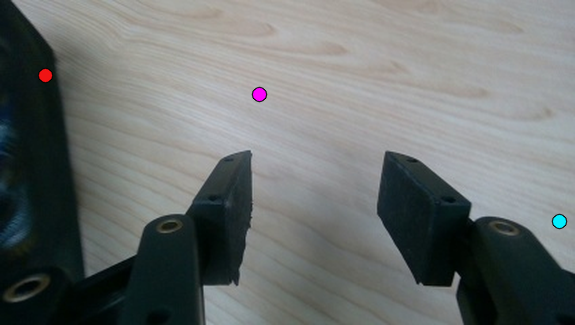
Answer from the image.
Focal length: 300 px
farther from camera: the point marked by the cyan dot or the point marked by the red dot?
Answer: point marked by the red dot
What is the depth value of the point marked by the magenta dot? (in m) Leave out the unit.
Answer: 0.173
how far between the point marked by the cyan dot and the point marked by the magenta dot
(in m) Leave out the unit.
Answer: 0.161
